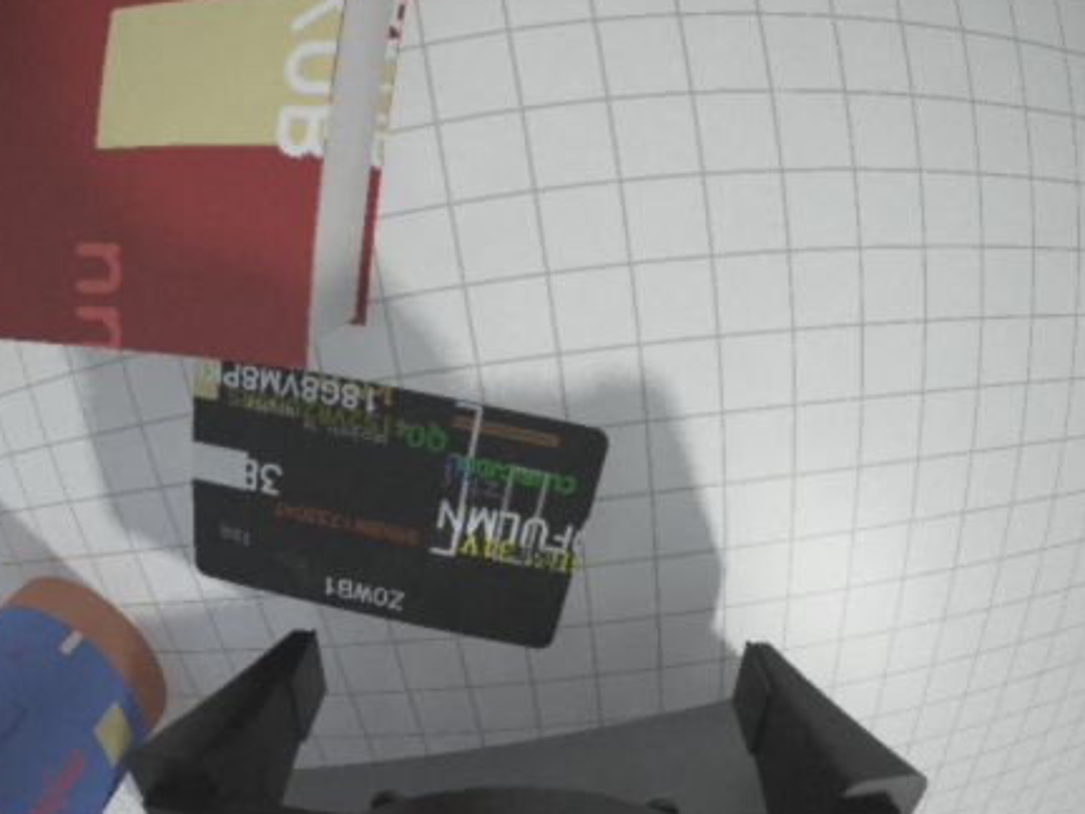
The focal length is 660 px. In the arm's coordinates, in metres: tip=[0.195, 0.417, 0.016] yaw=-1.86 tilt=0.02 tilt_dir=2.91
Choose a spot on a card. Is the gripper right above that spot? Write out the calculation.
Card: pixel (390, 498)
Where the gripper would land: (531, 634)
Gap right in the image ≈ -0.030 m
Gap up in the image ≈ 0.033 m
Image right, in the arm's axes = (cos(yaw), sin(yaw)) = (cos(-1.86), sin(-1.86)) = (-0.285, -0.958)
Image up, in the arm's axes = (-sin(yaw), cos(yaw)) = (0.958, -0.285)
Move = gap right × image right + gap up × image up = -0.030 × (-0.285, -0.958) + 0.033 × (0.958, -0.285) = (0.040, 0.019) m
Target = tip + move = (0.195, 0.417) + (0.040, 0.019) = (0.235, 0.436) m
Distance to move = √(0.040² + 0.019²) = 0.044 m
Lined up (within 0.02 m)? 0.044 ≥ 0.02, so no
